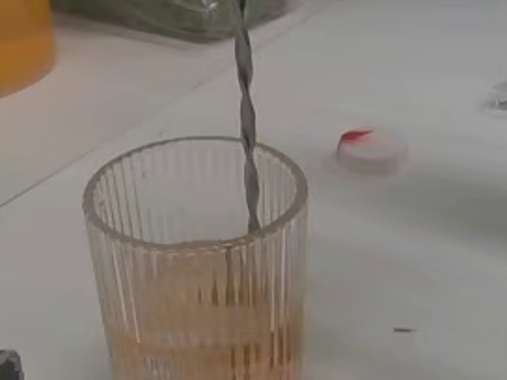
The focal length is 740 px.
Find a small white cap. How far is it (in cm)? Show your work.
Position in the image: (369, 149)
Edges: (336, 151), (409, 151)
Size in the image = 409 - 336 = 73 px
True size ≈ 4.0 cm
Depth = focal length · true size / size in the image = 740 · 4.0 / 73 = 40.5 cm
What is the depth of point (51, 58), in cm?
54.9
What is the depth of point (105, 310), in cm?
23.0
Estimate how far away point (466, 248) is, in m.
0.343
